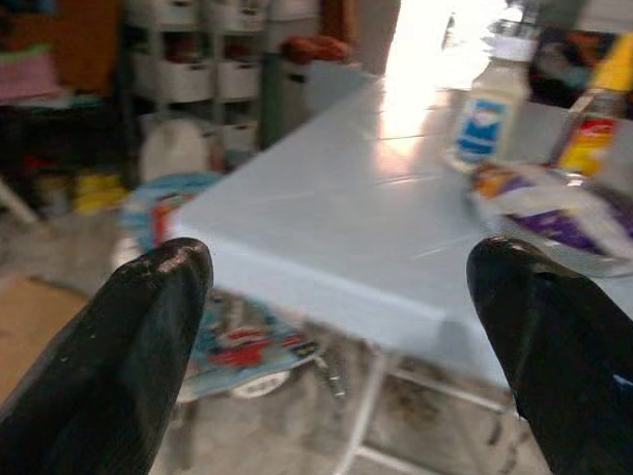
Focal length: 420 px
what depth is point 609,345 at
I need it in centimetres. 6.0cm.
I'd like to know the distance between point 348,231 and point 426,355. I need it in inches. 4.4in.
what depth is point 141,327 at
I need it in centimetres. 6.4cm.
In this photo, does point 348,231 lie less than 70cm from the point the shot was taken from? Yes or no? Yes.
